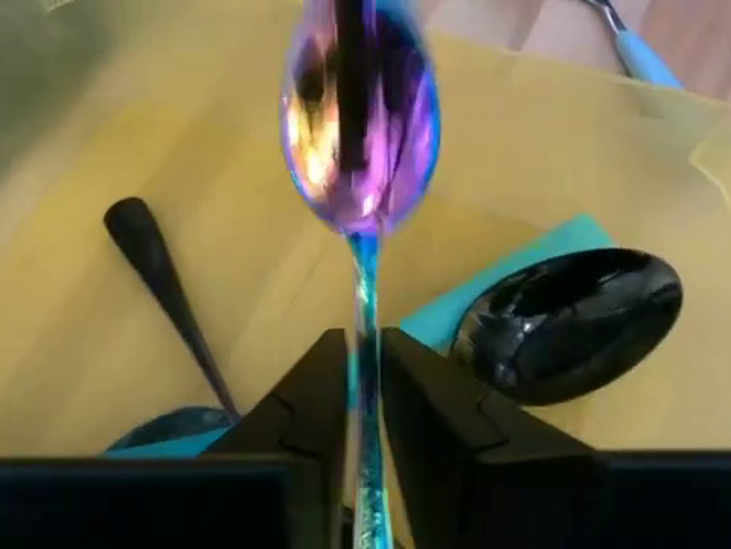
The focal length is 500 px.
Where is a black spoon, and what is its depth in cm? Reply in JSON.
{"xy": [573, 319], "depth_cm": 13.0}
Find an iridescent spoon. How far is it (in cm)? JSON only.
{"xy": [360, 105], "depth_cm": 9.0}
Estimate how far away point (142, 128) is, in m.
0.23
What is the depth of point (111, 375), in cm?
18.4
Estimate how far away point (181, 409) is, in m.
0.17
